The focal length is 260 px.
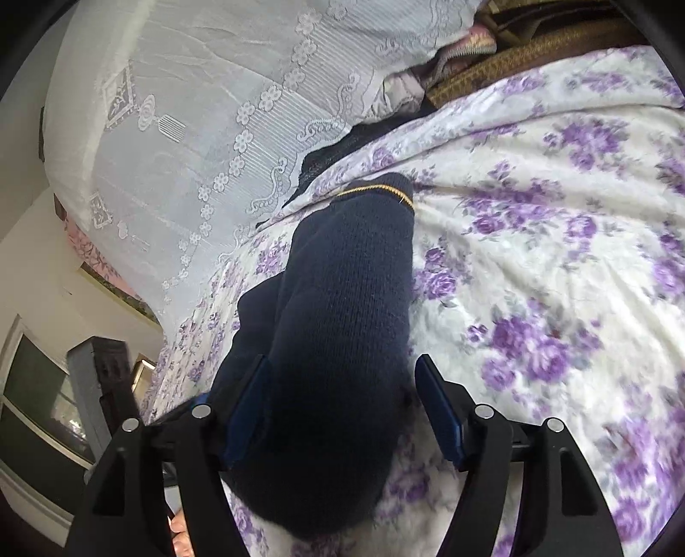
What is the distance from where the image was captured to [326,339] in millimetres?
119

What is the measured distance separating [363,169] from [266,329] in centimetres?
18.9

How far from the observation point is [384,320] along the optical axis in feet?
0.412

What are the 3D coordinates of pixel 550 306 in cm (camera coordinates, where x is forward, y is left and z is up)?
(9.1, -9.2, -0.7)

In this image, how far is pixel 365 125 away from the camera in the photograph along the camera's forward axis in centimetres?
38.9

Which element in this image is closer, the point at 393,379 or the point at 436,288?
the point at 393,379

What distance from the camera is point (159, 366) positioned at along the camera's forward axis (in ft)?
2.687

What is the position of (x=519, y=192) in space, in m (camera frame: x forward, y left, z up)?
(0.127, -0.108, 0.061)

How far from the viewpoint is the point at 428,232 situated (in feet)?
0.572

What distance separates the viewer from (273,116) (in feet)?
1.301

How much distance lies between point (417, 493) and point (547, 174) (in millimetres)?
186

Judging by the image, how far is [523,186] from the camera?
0.124 meters

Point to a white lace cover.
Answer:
(206,129)

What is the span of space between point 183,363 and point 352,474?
59.7cm

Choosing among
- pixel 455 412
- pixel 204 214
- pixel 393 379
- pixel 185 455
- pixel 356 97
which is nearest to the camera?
pixel 185 455

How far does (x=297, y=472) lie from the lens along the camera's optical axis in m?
0.091

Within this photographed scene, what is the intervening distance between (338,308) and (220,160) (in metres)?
0.523
